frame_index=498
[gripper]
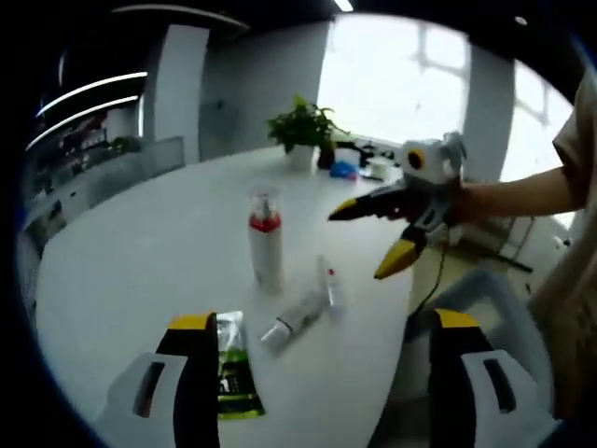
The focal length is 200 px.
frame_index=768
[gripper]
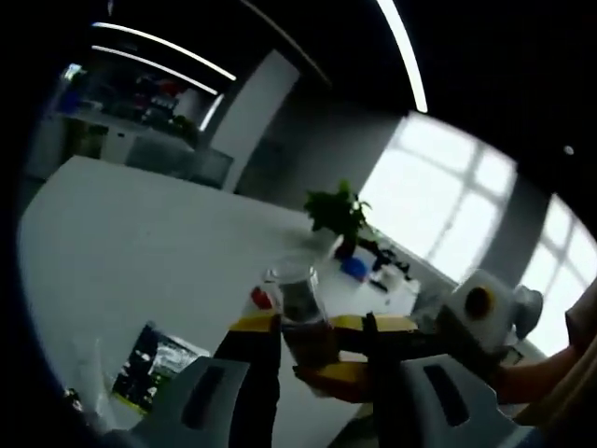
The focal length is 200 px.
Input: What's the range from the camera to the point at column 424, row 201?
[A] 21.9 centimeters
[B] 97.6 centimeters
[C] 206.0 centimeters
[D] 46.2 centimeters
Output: C
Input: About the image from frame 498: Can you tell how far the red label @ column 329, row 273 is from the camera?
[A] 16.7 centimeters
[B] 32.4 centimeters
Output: B
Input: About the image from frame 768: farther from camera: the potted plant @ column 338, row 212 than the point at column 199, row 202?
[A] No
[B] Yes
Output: B
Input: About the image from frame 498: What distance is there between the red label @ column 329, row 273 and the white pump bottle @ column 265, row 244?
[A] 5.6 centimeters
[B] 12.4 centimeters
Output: B
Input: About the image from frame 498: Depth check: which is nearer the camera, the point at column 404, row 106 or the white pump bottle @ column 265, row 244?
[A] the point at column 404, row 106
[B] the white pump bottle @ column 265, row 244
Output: B
